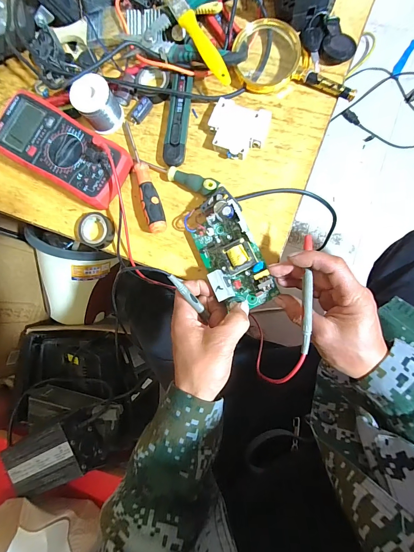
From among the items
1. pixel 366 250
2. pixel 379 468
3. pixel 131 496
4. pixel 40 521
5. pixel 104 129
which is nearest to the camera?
pixel 379 468

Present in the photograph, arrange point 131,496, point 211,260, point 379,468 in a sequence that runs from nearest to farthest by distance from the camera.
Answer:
point 379,468 < point 131,496 < point 211,260

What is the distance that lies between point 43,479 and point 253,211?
2.125ft

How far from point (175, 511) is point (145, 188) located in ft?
1.193

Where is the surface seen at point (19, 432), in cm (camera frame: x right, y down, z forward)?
(-44.5, 37.3, 68.1)

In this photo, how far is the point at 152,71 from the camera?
409mm

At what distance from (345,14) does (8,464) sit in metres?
0.971

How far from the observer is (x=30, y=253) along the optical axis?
0.780 m

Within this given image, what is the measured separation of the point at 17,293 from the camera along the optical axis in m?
0.770

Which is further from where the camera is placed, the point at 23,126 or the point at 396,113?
the point at 396,113

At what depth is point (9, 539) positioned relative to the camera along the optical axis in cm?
54.5

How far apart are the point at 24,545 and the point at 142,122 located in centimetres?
77.6

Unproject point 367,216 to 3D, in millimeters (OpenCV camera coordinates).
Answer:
(499, -184, 890)

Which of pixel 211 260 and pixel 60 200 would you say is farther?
pixel 60 200

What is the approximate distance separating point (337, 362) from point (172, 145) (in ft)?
1.093

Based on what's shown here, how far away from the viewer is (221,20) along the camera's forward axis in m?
0.403

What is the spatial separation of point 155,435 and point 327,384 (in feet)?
0.735

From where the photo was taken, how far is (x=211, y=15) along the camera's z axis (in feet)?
1.307

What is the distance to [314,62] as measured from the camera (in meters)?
0.381

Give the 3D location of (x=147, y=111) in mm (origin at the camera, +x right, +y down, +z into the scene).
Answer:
(-86, -236, 412)

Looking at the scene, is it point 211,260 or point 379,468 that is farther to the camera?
point 211,260

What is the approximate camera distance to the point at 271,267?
329mm

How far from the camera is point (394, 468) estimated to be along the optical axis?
24.9 cm
